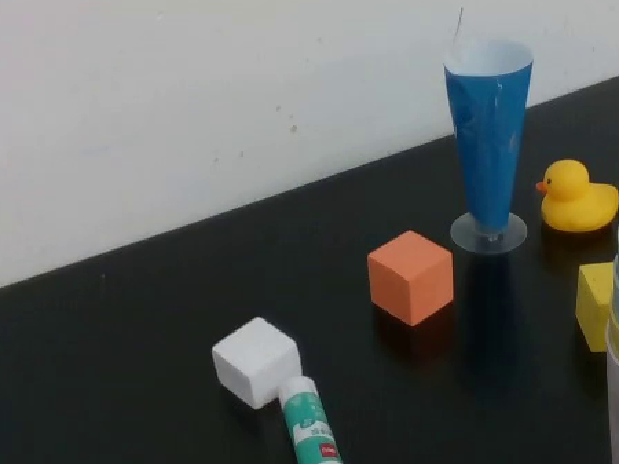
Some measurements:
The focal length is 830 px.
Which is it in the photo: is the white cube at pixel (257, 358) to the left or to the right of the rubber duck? left
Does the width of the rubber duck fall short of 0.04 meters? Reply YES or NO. NO
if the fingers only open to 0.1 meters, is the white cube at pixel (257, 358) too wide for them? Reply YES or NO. NO
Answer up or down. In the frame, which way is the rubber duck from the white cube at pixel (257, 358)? up
